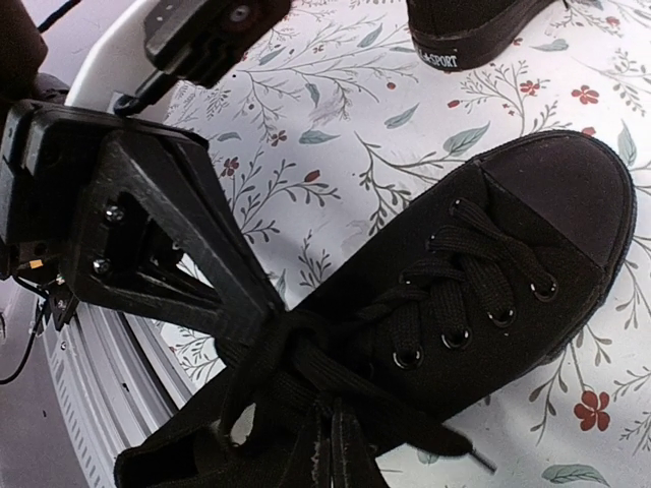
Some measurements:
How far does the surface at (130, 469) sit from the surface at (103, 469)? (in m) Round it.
about 0.17 metres
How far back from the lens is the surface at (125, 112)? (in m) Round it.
about 0.11 metres
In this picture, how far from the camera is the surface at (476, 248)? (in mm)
about 109 millimetres
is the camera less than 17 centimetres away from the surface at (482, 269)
yes
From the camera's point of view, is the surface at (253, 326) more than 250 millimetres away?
no
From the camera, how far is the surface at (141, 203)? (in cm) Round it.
about 10 centimetres
